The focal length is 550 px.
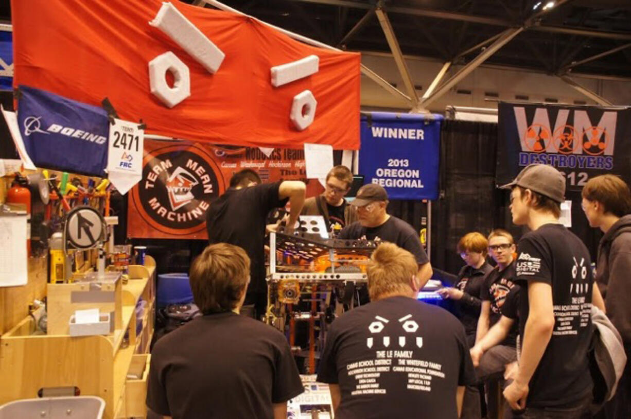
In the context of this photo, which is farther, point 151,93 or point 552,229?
point 151,93

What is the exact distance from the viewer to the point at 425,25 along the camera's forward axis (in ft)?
28.2

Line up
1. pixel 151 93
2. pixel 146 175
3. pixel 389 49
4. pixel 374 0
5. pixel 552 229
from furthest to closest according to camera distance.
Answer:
pixel 389 49
pixel 374 0
pixel 146 175
pixel 151 93
pixel 552 229

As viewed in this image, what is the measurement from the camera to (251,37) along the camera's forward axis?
3732mm

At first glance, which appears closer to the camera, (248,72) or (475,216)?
(248,72)

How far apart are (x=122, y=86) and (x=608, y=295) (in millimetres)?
2760

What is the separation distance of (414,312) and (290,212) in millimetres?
1332

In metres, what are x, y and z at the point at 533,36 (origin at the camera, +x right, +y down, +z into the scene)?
(3.65, -2.90, 9.27)

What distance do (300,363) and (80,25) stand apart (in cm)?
220

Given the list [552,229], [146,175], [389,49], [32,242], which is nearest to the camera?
[552,229]

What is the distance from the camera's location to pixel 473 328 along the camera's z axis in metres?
3.98

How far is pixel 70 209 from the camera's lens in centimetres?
300

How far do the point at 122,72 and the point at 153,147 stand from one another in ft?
6.03

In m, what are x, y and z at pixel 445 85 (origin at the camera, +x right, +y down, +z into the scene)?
(1.79, -1.71, 7.59)

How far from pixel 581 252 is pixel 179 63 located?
2.45 meters

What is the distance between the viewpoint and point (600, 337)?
2293 mm

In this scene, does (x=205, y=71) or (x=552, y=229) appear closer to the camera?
(x=552, y=229)

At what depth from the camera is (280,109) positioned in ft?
12.8

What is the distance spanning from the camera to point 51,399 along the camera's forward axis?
2137mm

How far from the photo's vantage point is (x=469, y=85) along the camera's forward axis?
9664 mm

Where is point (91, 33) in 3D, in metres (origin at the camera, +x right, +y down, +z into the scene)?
(-1.19, -0.93, 2.93)

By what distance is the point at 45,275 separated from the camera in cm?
291

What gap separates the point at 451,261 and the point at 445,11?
3.71 meters
